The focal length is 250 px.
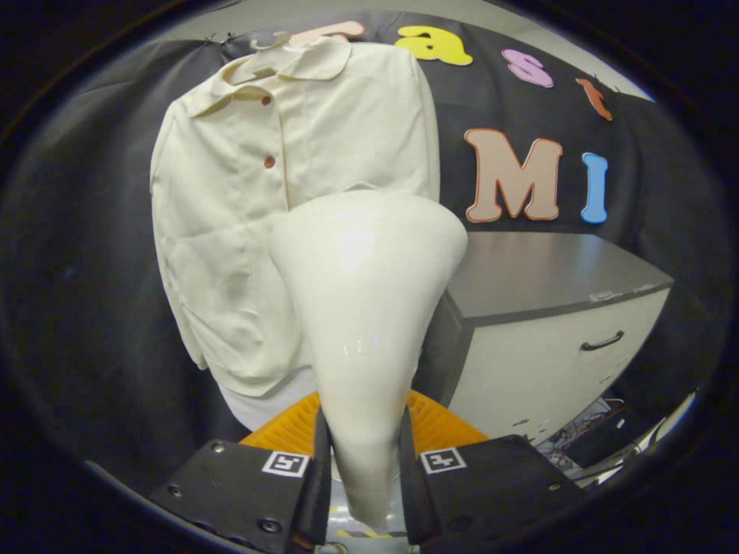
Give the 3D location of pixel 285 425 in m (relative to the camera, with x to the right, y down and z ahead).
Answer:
(-0.037, 0.076, 0.086)

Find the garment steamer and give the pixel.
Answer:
[366,308]

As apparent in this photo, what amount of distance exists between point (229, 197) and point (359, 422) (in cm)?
26.8

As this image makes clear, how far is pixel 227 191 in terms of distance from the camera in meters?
0.226

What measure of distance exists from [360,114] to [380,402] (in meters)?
0.279

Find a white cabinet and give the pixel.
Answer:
(554, 362)

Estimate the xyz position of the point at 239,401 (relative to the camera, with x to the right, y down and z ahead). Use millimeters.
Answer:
(-235, 254, 346)

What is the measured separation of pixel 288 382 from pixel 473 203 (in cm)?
63.2

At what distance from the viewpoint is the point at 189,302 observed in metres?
0.283

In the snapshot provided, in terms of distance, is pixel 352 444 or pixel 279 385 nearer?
pixel 352 444

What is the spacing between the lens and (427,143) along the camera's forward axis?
235mm

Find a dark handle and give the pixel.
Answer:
[605,343]

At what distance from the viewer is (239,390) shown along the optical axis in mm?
328

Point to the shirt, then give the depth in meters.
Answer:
[231, 231], 0.241 meters

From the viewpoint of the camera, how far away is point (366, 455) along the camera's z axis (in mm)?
87

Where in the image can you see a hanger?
(269, 42)

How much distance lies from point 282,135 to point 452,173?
49.0 cm

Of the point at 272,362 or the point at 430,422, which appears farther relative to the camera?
the point at 272,362

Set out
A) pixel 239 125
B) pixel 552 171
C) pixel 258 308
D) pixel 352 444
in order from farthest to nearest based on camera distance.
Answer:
pixel 552 171
pixel 258 308
pixel 239 125
pixel 352 444

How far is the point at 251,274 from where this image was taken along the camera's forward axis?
26.1 cm

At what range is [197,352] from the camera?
1.145ft

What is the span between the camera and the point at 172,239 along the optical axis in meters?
0.247
